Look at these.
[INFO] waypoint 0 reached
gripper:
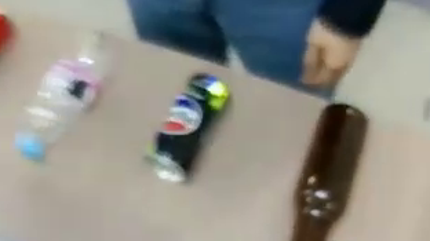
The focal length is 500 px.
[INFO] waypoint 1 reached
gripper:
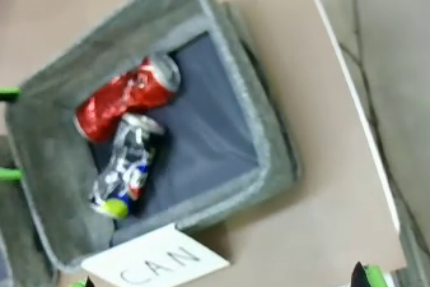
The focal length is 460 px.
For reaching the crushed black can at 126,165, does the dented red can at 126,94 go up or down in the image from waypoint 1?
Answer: Down
